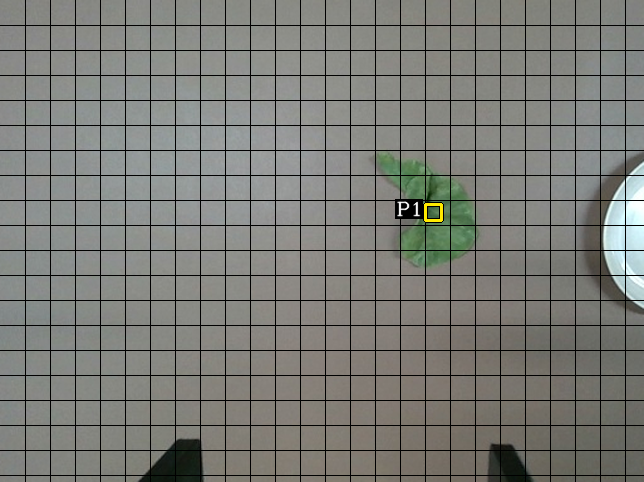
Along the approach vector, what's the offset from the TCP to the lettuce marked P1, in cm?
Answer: 41.2
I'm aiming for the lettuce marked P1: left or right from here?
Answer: right
